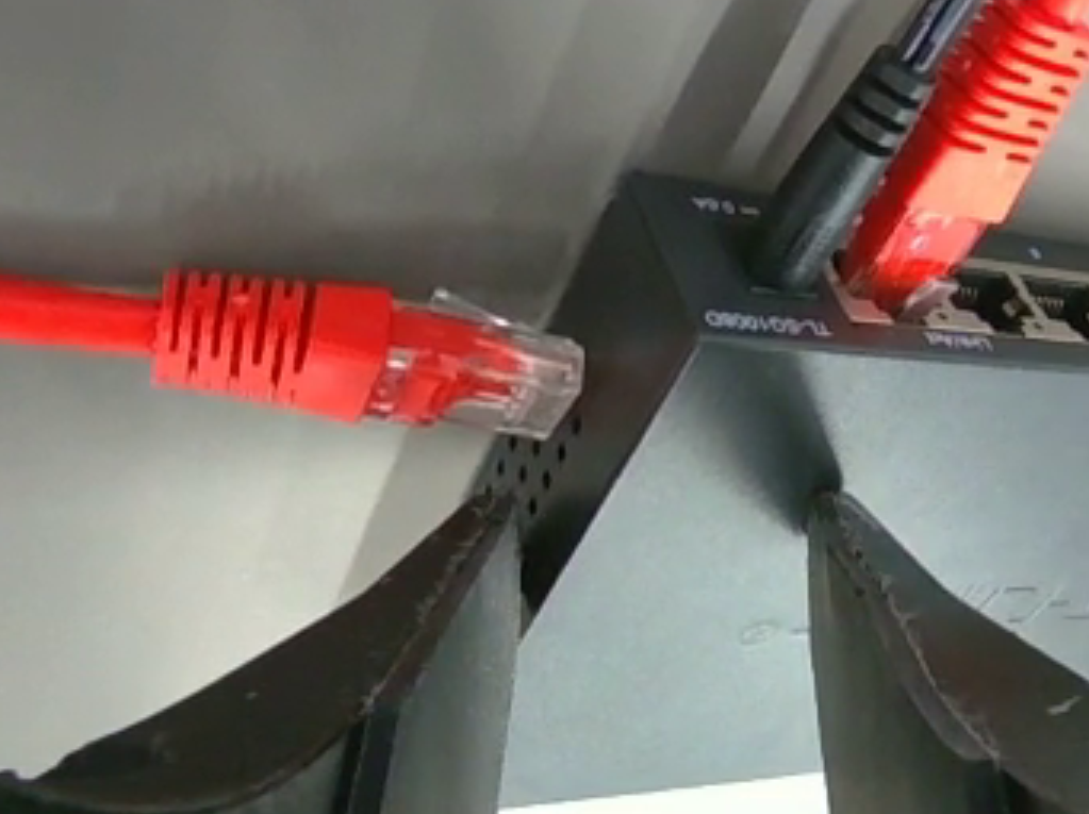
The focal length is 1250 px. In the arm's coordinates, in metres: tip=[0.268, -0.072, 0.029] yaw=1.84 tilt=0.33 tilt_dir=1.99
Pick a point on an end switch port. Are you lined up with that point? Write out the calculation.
End switch port: at (908, 279)
Spot straight below the gripper: (659, 526)
Gap right in the image ≈ 0.031 m
Gap up in the image ≈ 0.028 m
Image right, in the arm's axes = (cos(yaw), sin(yaw)) = (cos(1.84), sin(1.84)) = (-0.266, 0.964)
Image up, in the arm's axes = (-sin(yaw), cos(yaw)) = (-0.964, -0.266)
Move = gap right × image right + gap up × image up = 0.031 × (-0.266, 0.964) + 0.028 × (-0.964, -0.266) = (-0.035, 0.022) m
Target = tip + move = (0.268, -0.072) + (-0.035, 0.022) = (0.233, -0.050) m
Length of the move = √((-0.035)² + 0.022²) = 0.041 m
Lined up (within 0.02 m)? 0.041 ≥ 0.02, so no
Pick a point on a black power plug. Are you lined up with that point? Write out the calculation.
Black power plug: at (844, 167)
Spot straight below the gripper: (659, 526)
Gap right in the image ≈ 0.022 m
Gap up in the image ≈ 0.044 m
Image right, in the arm's axes = (cos(yaw), sin(yaw)) = (cos(1.84), sin(1.84)) = (-0.266, 0.964)
Image up, in the arm's axes = (-sin(yaw), cos(yaw)) = (-0.964, -0.266)
Move = gap right × image right + gap up × image up = 0.022 × (-0.266, 0.964) + 0.044 × (-0.964, -0.266) = (-0.048, 0.010) m
Target = tip + move = (0.268, -0.072) + (-0.048, 0.010) = (0.220, -0.062) m
Length of the move = √((-0.048)² + 0.010²) = 0.049 m
Lined up (within 0.02 m)? 0.049 ≥ 0.02, so no
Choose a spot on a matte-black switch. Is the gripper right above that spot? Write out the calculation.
Matte-black switch: at (1084, 509)
Spot straight below the gripper: (659, 526)
Gap right in the image ≈ 0.062 m
Gap up in the image ≈ -0.020 m
Image right, in the arm's axes = (cos(yaw), sin(yaw)) = (cos(1.84), sin(1.84)) = (-0.266, 0.964)
Image up, in the arm's axes = (-sin(yaw), cos(yaw)) = (-0.964, -0.266)
Move = gap right × image right + gap up × image up = 0.062 × (-0.266, 0.964) + (-0.020) × (-0.964, -0.266) = (0.003, 0.065) m
Target = tip + move = (0.268, -0.072) + (0.003, 0.065) = (0.271, -0.007) m
Length of the move = √(0.003² + 0.065²) = 0.065 m
Lined up (within 0.02 m)? 0.065 ≥ 0.02, so no
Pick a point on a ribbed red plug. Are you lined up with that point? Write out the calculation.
Ribbed red plug: at (972, 126)
Spot straight below the gripper: (659, 526)
Gap right in the image ≈ 0.037 m
Gap up in the image ≈ 0.045 m
Image right, in the arm's axes = (cos(yaw), sin(yaw)) = (cos(1.84), sin(1.84)) = (-0.266, 0.964)
Image up, in the arm's axes = (-sin(yaw), cos(yaw)) = (-0.964, -0.266)
Move = gap right × image right + gap up × image up = 0.037 × (-0.266, 0.964) + 0.045 × (-0.964, -0.266) = (-0.053, 0.024) m
Target = tip + move = (0.268, -0.072) + (-0.053, 0.024) = (0.215, -0.048) m
Length of the move = √((-0.053)² + 0.024²) = 0.058 m
Lined up (within 0.02 m)? 0.058 ≥ 0.02, so no
